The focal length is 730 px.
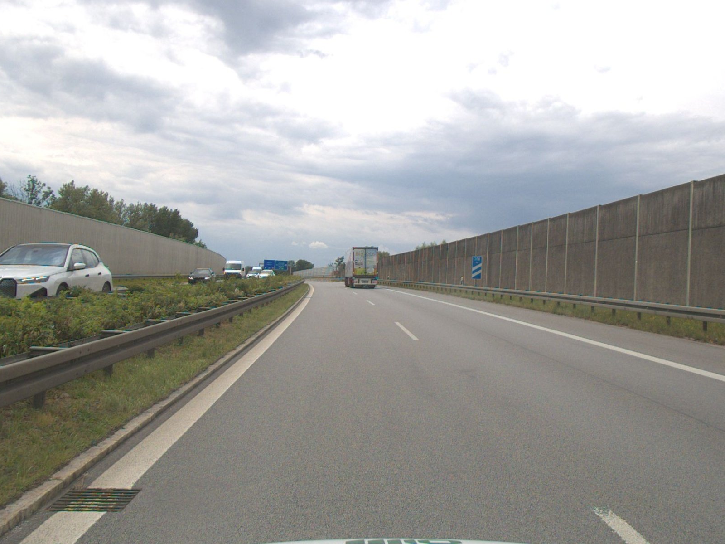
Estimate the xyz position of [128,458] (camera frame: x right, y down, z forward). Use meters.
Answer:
(-1.91, 1.45, 5.98)

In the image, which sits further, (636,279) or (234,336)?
(636,279)

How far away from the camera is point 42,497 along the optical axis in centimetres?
469

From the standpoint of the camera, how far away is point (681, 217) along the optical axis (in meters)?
23.2

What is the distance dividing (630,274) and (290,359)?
18.1 m

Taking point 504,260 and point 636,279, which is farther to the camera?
point 504,260

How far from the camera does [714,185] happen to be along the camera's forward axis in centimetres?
2117

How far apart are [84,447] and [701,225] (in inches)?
801

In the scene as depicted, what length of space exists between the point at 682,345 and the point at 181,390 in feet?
37.2

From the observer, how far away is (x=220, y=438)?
6.77 m

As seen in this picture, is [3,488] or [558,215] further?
[558,215]

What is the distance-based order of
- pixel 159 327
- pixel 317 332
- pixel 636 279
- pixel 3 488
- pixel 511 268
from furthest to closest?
1. pixel 511 268
2. pixel 636 279
3. pixel 317 332
4. pixel 159 327
5. pixel 3 488

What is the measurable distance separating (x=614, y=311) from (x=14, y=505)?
22.3m

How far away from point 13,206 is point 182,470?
3762 centimetres

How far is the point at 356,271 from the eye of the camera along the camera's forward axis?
239 ft

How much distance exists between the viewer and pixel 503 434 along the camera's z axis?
6.92 meters

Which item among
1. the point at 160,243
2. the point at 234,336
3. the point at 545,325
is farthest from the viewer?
the point at 160,243

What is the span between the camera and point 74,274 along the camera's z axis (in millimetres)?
17395

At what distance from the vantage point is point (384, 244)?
239ft

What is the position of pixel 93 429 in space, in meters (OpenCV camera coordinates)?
(-2.38, 1.33, 6.50)

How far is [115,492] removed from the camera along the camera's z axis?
515 centimetres

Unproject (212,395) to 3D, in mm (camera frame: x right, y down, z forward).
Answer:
(-1857, 1456, 9092)

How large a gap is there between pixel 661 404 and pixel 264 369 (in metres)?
5.79
